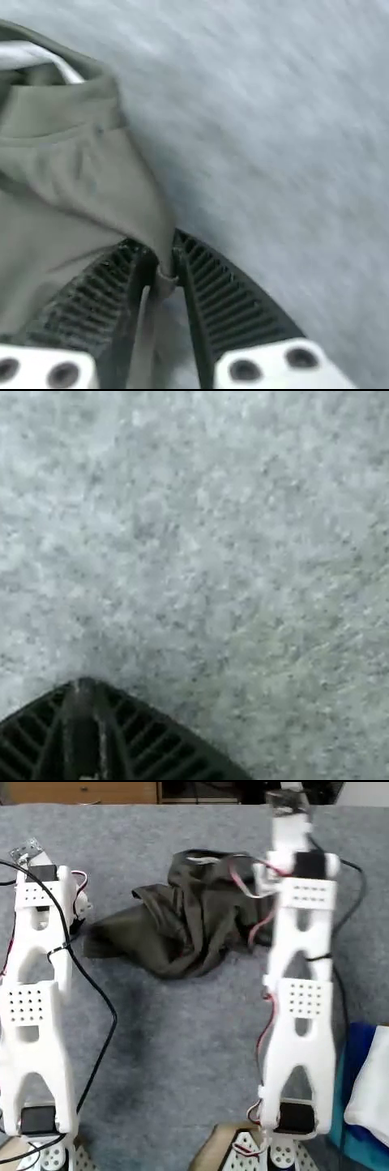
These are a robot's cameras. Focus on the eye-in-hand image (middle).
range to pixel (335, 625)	0.178 m
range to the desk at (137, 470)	0.154 m
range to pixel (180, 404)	0.152 m
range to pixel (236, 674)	0.176 m
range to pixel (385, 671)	0.185 m
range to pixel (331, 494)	0.166 m
